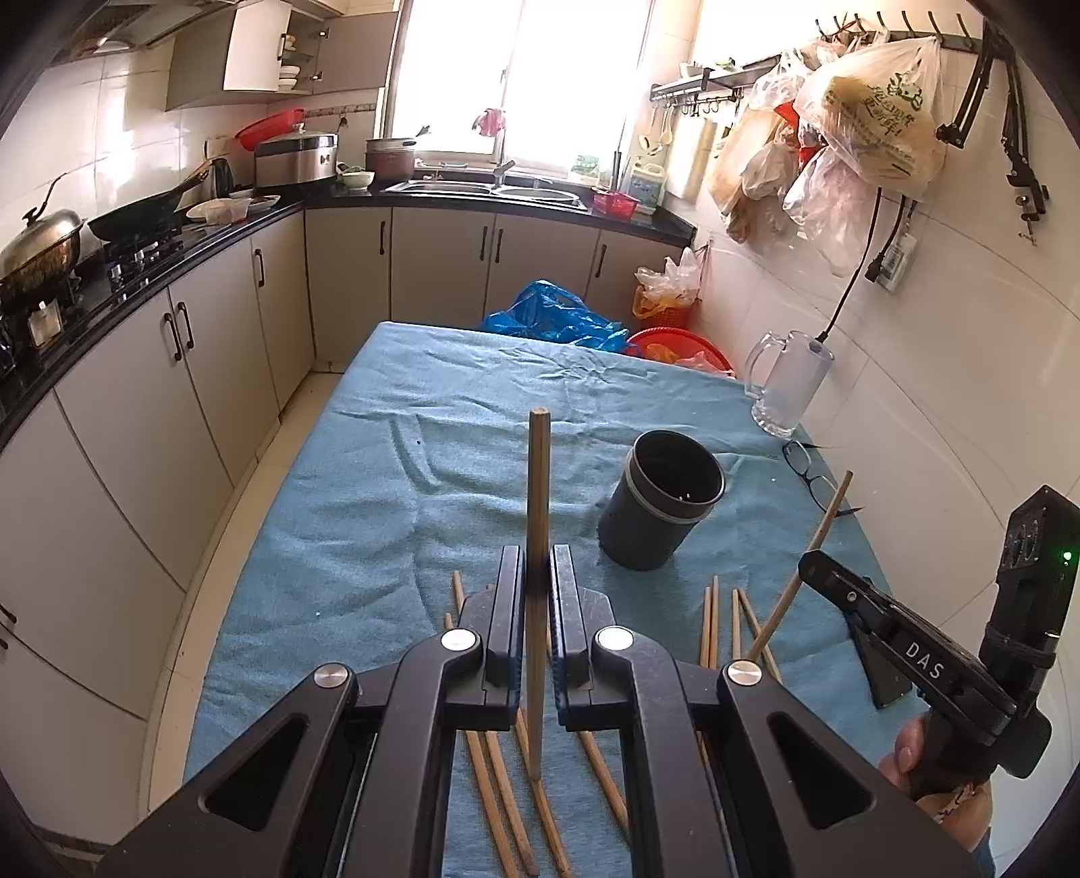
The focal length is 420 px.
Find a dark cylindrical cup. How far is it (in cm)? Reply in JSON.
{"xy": [654, 498], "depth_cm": 29.4}
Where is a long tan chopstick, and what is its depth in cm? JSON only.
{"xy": [485, 785], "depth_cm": 19.7}
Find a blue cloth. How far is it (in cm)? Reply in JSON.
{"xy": [403, 489], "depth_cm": 36.8}
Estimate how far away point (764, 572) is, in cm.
36.8
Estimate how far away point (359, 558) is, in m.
0.31
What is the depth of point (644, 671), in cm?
6.9
